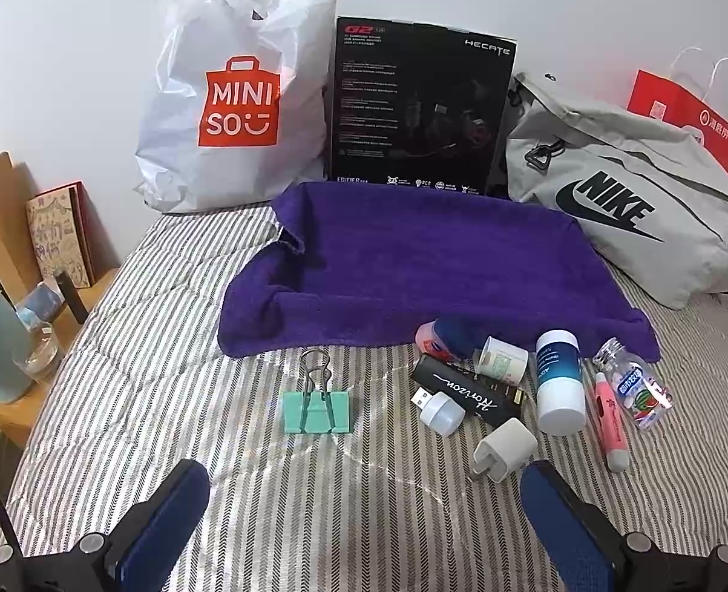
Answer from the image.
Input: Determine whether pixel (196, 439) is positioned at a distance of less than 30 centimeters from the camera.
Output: yep
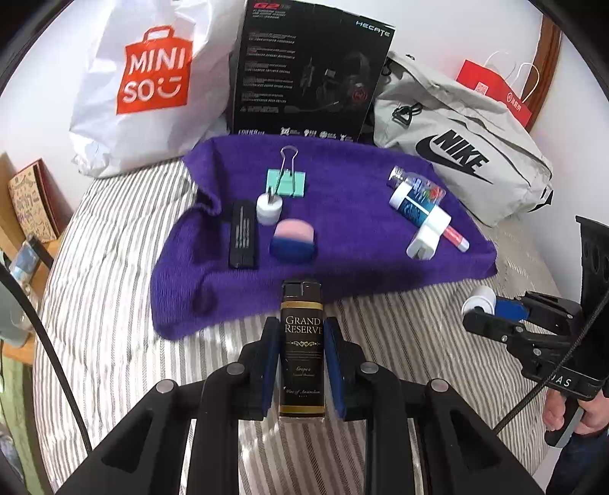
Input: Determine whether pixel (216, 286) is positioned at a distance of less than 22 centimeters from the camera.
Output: yep
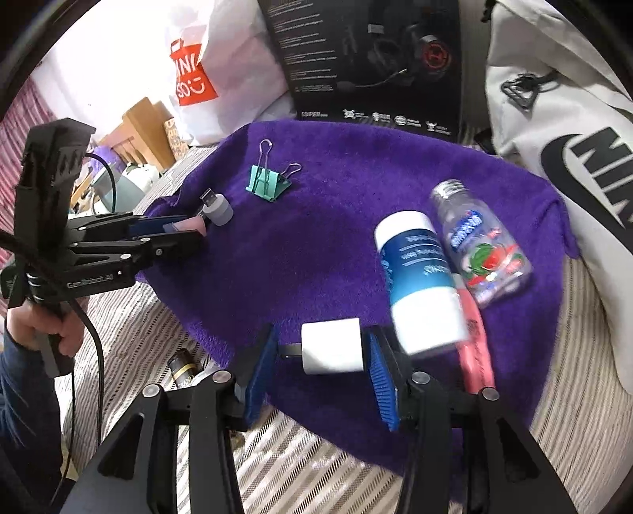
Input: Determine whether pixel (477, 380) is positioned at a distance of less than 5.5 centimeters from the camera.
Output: nope
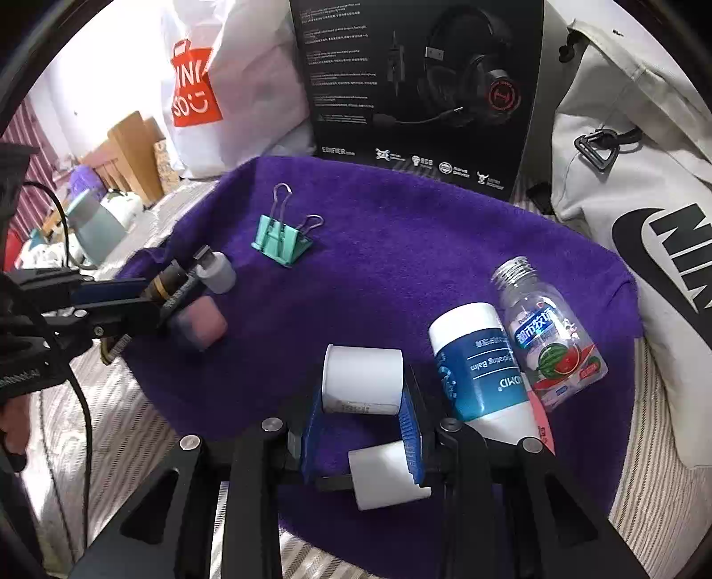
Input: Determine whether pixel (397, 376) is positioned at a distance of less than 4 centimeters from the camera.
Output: nope
